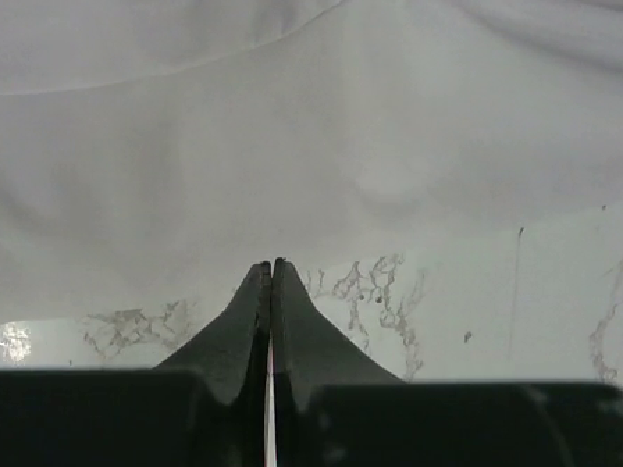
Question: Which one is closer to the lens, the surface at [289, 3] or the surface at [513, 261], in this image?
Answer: The surface at [289, 3], I think.

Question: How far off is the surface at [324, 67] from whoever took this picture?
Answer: Somewhere near 0.217 m.

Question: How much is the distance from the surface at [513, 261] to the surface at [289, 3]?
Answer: About 0.165 m, straight-line.

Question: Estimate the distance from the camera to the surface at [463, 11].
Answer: Depth: 0.233 m.

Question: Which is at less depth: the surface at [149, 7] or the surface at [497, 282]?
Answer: Going with the surface at [149, 7].

